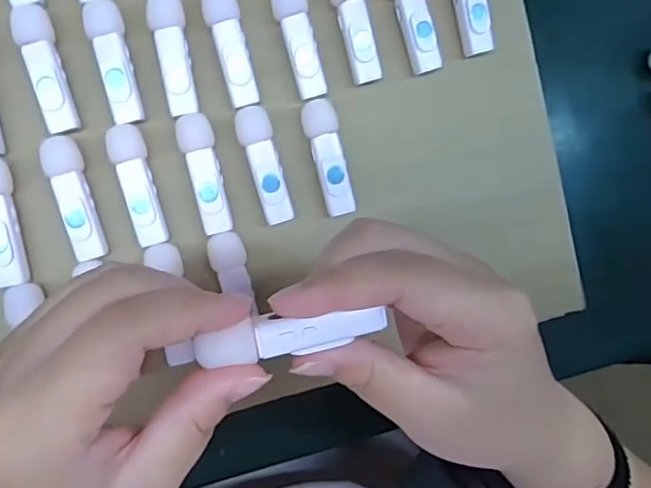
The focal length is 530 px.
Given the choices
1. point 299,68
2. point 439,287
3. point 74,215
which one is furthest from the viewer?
point 299,68

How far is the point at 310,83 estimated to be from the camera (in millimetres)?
292

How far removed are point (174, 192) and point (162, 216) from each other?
1.9 cm

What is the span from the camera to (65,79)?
0.260m

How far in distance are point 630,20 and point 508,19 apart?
0.120 m

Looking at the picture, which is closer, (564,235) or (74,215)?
(74,215)

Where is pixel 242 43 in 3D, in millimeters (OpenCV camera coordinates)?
(-46, -109, 282)

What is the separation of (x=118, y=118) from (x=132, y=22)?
0.055m

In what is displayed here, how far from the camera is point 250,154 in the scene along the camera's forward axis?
28.5cm

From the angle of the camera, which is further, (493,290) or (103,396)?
(493,290)

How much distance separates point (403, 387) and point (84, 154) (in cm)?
19.7

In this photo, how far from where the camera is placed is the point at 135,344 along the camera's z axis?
0.149 m

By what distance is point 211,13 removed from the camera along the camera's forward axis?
27.6 cm

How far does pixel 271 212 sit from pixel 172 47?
0.336 feet

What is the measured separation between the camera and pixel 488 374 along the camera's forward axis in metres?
0.189

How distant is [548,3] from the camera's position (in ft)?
1.312

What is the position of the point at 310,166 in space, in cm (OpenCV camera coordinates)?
(-1.0, -4.5, 30.3)

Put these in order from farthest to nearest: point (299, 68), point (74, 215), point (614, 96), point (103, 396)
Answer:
1. point (614, 96)
2. point (299, 68)
3. point (74, 215)
4. point (103, 396)

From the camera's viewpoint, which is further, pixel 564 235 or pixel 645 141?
pixel 645 141

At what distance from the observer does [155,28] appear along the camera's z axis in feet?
0.882

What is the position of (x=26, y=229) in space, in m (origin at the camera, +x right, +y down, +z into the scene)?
(-0.157, -0.008, 0.264)

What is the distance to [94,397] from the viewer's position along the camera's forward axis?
0.468 ft

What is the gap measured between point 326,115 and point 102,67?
121mm
